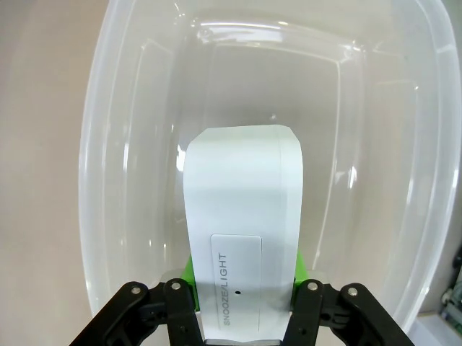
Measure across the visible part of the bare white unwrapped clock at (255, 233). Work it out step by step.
Real size ≈ 4.2 cm
Opposite edges: (188, 233), (298, 233)
Size in pixels = 298 - 188 = 110 px
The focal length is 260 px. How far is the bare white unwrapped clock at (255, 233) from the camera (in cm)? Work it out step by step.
Depth = focal length * real size / size in pixels = 260 * 4.2 / 110 = 9.9 cm
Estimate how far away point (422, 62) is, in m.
0.171
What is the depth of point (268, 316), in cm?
11.1
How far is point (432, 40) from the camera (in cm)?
12.1
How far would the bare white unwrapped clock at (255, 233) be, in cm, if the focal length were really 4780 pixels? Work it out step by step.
Depth = focal length * real size / size in pixels = 4780 * 4.2 / 110 = 182.5 cm
